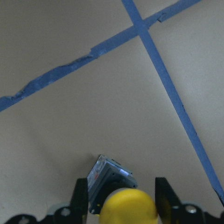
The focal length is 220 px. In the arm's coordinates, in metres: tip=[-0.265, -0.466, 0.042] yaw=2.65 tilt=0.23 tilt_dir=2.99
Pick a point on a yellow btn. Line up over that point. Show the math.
Yellow btn: pixel (128, 208)
Spot straight below the gripper: (120, 190)
Error right in the picture: about -0.003 m
Error up in the picture: about -0.001 m
Picture right, in the arm's axes = (cos(yaw), sin(yaw)) = (cos(2.65), sin(2.65)) = (-0.882, 0.472)
Picture up, in the arm's axes = (-sin(yaw), cos(yaw)) = (-0.472, -0.882)
Move = error right * picture right + error up * picture up = -0.003 * (-0.882, 0.472) + (-0.001) * (-0.472, -0.882) = (0.003, -0.001) m
Goal = tip + move = (-0.265, -0.466) + (0.003, -0.001) = (-0.262, -0.467) m
Length of the move = sqrt(0.003^2 + (-0.001)^2) = 0.003 m
Lined up before the move (within 0.02 m)? 0.003 < 0.02, so yes
